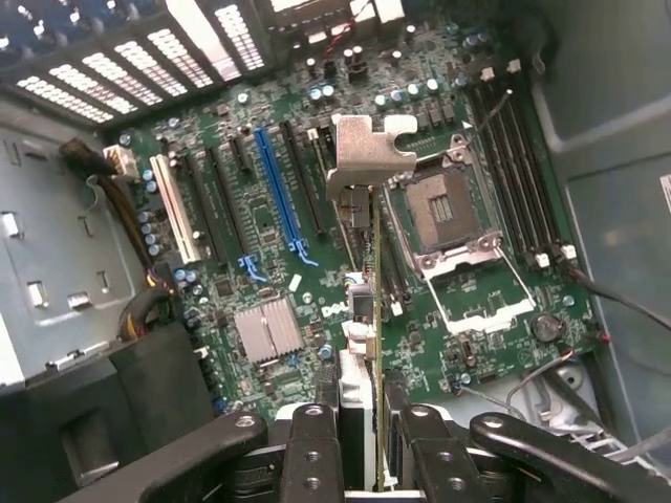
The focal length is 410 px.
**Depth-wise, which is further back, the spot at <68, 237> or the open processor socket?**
Probably the open processor socket.

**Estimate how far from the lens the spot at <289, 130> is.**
The camera is 31 centimeters from the spot at <289, 130>.

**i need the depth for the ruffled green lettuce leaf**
I don't see any ruffled green lettuce leaf in this image.

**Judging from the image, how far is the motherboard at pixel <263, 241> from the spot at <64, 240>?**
Close to 13 centimeters.

